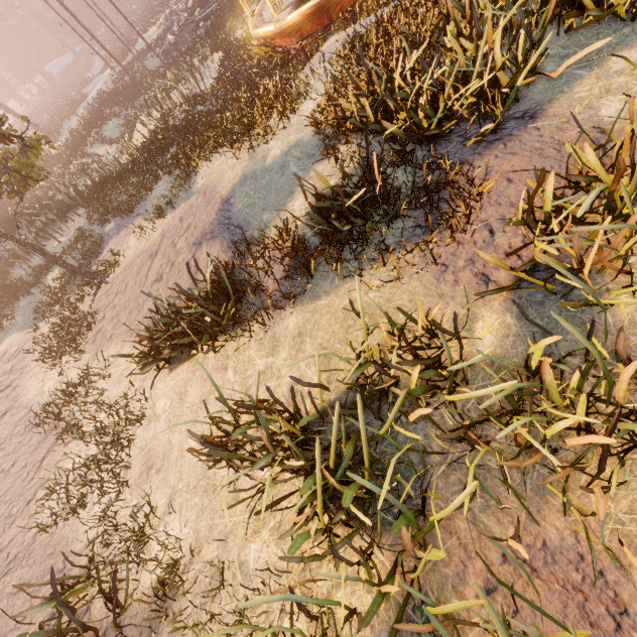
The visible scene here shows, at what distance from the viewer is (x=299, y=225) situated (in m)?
6.55

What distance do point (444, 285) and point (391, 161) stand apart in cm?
265

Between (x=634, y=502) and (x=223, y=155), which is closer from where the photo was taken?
(x=634, y=502)

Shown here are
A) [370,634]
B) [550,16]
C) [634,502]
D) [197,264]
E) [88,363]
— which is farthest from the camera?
[88,363]

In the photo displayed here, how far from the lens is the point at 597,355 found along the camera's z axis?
8.47 ft

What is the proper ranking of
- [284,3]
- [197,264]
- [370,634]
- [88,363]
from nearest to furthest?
[370,634]
[197,264]
[88,363]
[284,3]

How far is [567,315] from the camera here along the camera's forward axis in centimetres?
346

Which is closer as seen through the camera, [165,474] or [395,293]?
[395,293]

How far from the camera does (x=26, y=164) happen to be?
27.6 ft

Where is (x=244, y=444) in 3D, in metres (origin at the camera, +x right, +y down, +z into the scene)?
(-1.07, 1.83, 4.65)

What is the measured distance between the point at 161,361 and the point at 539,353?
646 centimetres

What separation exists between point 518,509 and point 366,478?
1417mm

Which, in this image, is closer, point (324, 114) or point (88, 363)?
point (324, 114)

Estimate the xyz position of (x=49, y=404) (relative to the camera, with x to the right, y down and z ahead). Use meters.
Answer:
(-6.85, 2.20, 8.20)

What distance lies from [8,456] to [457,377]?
1008cm

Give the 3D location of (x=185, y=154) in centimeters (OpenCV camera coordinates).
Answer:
(-488, -602, 1184)

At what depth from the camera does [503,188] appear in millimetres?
4504

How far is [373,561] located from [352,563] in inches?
16.1

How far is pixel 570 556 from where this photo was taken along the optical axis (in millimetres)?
2689

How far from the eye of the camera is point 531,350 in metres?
3.06

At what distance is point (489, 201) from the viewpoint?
4.54 m

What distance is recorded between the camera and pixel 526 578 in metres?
2.76

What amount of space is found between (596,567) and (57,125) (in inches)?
2250
